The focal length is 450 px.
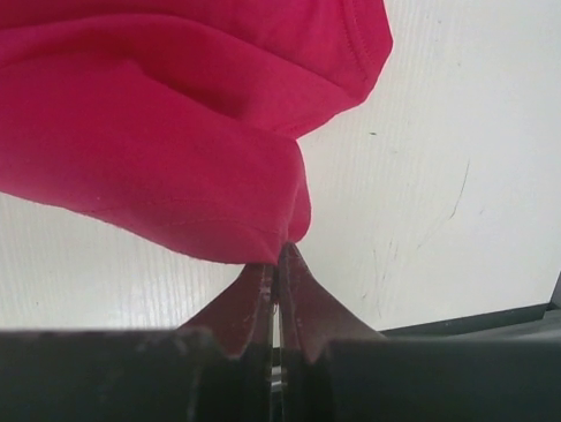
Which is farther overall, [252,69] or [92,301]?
[92,301]

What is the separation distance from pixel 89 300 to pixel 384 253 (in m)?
0.225

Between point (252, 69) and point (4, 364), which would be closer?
point (4, 364)

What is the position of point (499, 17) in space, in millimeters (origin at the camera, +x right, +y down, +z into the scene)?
(150, -132, 302)

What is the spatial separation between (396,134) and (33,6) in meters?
0.235

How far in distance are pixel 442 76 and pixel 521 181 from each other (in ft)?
0.416

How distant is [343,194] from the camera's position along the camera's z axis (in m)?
0.332

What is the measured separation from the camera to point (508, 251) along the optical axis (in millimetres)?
406

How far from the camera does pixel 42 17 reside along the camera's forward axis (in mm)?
224

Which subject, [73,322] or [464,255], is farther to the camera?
[464,255]

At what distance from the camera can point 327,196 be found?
329 millimetres

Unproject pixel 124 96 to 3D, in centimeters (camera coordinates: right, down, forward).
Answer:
(-8.3, -6.1, 23.9)

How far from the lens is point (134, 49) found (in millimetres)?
240

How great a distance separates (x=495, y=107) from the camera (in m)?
0.333

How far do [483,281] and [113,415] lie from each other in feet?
1.423

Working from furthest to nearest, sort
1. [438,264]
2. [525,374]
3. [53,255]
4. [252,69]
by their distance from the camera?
1. [438,264]
2. [53,255]
3. [252,69]
4. [525,374]

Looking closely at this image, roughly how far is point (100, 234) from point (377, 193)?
0.197 meters

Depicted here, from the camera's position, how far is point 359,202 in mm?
339

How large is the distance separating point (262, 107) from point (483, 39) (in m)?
0.165

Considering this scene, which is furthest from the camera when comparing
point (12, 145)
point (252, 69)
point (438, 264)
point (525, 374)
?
point (438, 264)

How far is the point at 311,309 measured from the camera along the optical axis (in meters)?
0.089

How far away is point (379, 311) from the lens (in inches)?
15.47

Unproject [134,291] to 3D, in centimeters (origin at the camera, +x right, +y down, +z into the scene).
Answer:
(-10.3, 5.7, 32.2)
